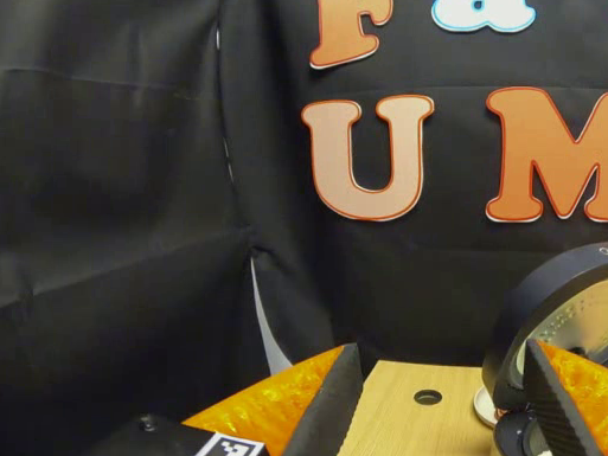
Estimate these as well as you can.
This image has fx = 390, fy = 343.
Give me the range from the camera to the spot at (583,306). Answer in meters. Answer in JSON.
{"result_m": 0.300}
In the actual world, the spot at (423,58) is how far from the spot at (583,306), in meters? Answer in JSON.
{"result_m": 0.677}
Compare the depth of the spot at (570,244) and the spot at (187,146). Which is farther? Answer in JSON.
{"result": "spot at (187,146)"}
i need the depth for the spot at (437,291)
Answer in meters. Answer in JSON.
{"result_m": 0.835}
